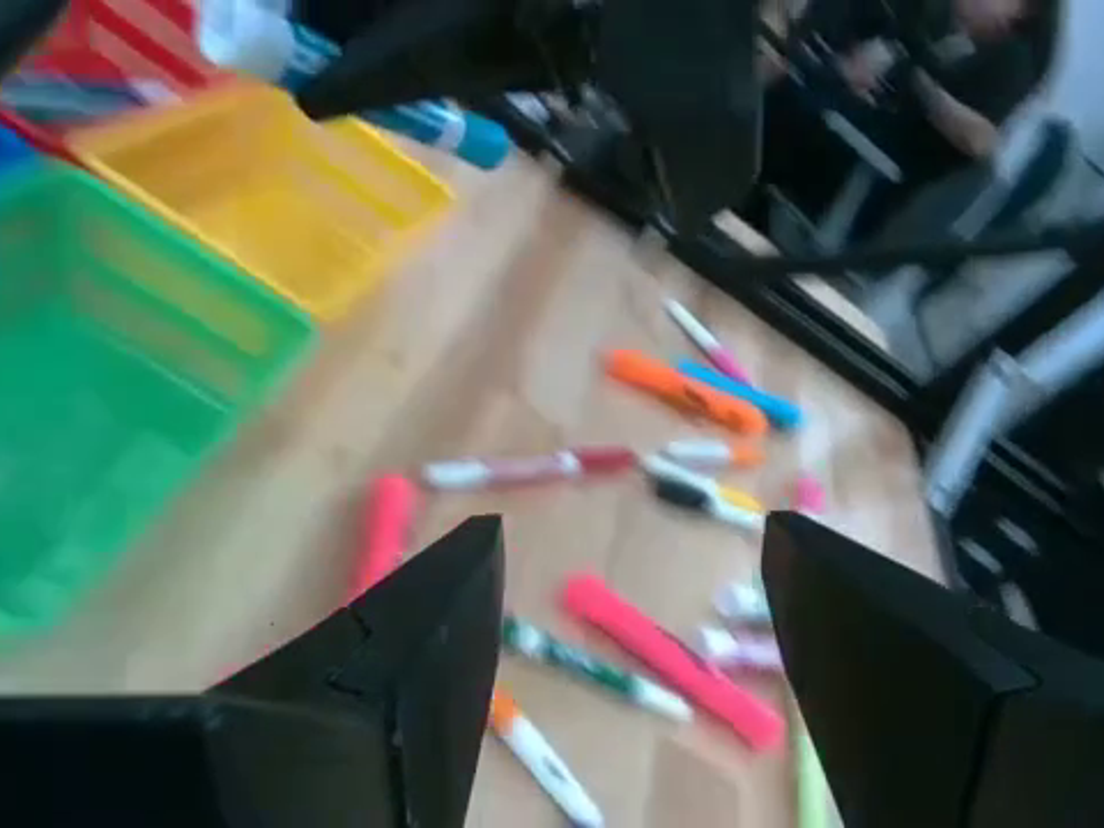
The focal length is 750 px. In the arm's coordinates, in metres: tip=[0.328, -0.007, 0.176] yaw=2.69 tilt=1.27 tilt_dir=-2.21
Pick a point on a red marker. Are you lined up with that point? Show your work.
Red marker: pixel (454, 474)
Where the gripper would land if lowered straight down: below the image
Error right in the image ≈ 0.021 m
Error up in the image ≈ 0.179 m
Image right, in the arm's axes = (cos(yaw), sin(yaw)) = (cos(2.69), sin(2.69)) = (-0.900, 0.436)
Image up, in the arm's axes = (-sin(yaw), cos(yaw)) = (-0.436, -0.900)
Move = error right × image right + error up × image up = 0.021 × (-0.900, 0.436) + 0.179 × (-0.436, -0.900) = (-0.097, -0.152) m
Goal = tip + move = (0.328, -0.007) + (-0.097, -0.152) = (0.231, -0.159) m
Distance to move = √((-0.097)² + (-0.152)²) = 0.180 m
Lined up (within 0.02 m)? 0.180 ≥ 0.02, so no
